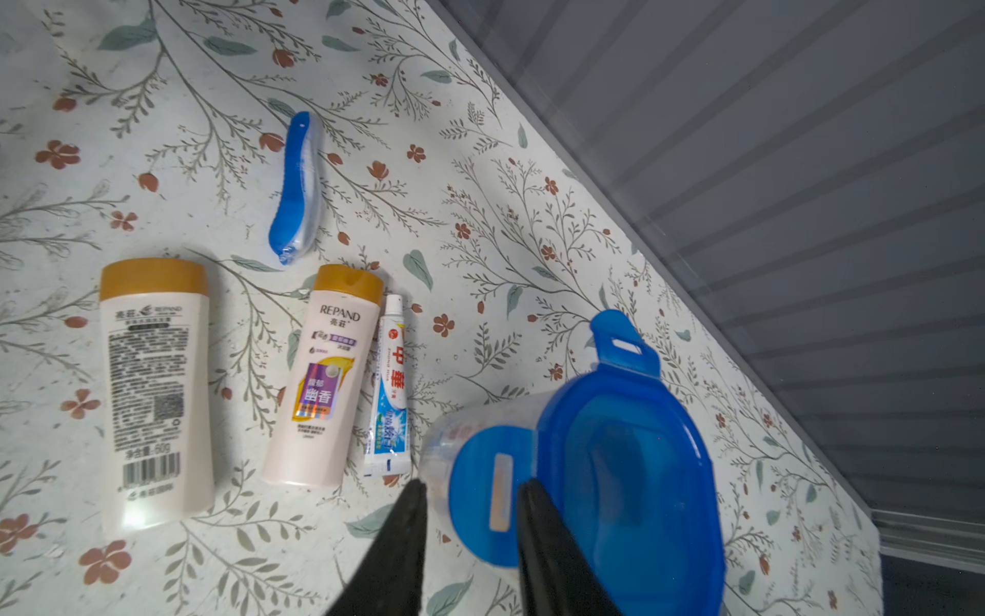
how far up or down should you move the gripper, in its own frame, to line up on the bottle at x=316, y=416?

down: 46 millimetres

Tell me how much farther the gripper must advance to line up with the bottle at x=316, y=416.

78 millimetres

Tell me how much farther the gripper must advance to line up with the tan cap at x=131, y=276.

93 millimetres

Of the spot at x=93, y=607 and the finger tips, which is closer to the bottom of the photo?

the spot at x=93, y=607

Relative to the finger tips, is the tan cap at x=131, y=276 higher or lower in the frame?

higher

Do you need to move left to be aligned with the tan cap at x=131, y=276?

yes

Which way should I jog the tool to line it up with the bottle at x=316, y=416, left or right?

left

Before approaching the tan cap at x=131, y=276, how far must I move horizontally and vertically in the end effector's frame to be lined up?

left: 171 millimetres and up: 23 millimetres

